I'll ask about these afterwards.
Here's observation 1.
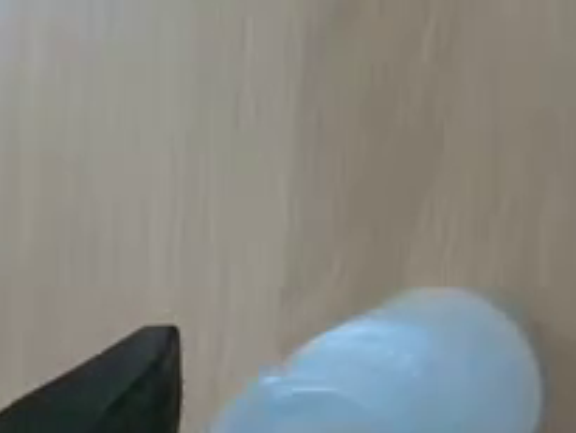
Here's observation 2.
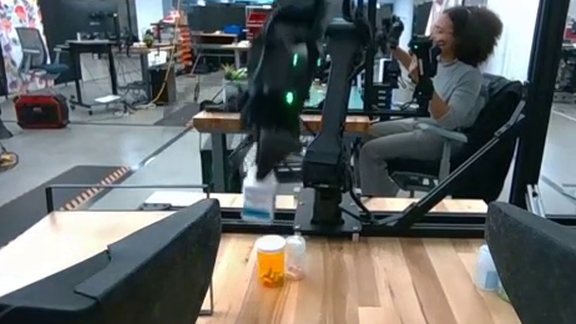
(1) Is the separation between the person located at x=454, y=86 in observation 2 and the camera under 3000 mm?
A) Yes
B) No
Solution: A
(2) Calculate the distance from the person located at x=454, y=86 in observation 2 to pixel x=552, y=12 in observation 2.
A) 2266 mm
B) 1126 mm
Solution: B
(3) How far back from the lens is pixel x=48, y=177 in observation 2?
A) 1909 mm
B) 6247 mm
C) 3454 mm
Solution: C
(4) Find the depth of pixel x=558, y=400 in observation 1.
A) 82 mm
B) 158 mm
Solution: B
